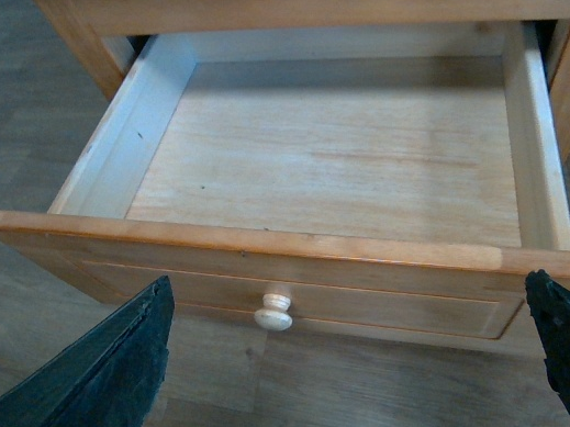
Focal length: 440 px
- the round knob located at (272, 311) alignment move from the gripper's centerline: Left by 31 millimeters, down by 138 millimeters
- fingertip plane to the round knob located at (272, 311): 127 millimeters
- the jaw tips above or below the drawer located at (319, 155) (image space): Below
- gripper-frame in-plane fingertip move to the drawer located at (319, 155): Right by 1 millimeter, down by 106 millimeters
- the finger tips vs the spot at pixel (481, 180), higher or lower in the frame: Lower
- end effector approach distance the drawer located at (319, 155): 289 millimeters
